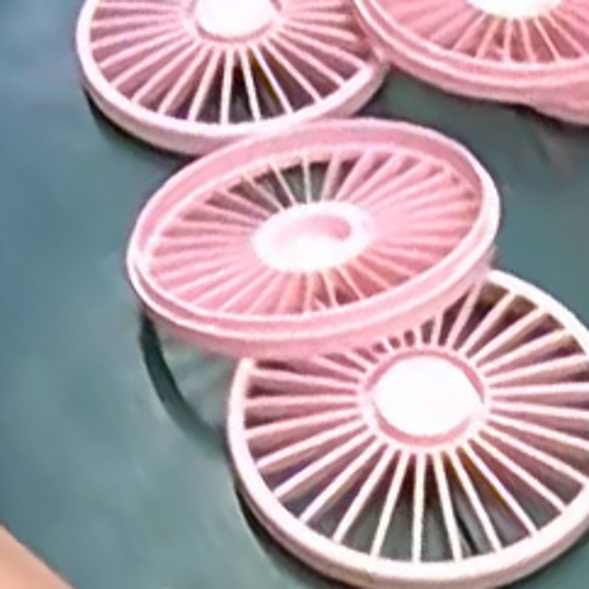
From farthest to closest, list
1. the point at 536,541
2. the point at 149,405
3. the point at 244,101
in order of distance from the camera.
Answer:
1. the point at 244,101
2. the point at 149,405
3. the point at 536,541

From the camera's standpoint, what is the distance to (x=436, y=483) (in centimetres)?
31.1

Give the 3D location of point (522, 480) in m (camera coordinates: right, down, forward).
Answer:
(0.050, 0.041, 0.312)

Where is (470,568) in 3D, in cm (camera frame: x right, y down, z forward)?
(3.8, 5.8, 30.1)

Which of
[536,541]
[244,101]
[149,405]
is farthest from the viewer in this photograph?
[244,101]

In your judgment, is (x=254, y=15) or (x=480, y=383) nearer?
(x=480, y=383)

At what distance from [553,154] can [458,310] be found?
0.245 ft

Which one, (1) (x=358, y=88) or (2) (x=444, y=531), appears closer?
(2) (x=444, y=531)

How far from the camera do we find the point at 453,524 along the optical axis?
306 millimetres

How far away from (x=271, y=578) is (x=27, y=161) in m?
0.15

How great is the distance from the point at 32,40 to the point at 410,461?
196mm

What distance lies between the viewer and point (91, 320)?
0.36 metres

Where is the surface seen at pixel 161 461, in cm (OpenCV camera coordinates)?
(-3.1, 3.8, 32.7)

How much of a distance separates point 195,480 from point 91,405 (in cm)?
3.4

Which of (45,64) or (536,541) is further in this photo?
(45,64)

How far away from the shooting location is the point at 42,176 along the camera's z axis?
39.2cm

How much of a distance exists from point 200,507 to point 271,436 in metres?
0.02

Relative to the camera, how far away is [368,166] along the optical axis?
0.38 metres

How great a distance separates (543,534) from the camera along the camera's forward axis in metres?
0.30

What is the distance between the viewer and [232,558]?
12.28 inches

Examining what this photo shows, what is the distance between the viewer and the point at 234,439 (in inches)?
12.70

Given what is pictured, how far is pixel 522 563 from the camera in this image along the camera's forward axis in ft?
0.99

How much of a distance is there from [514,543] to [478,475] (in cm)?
1.8
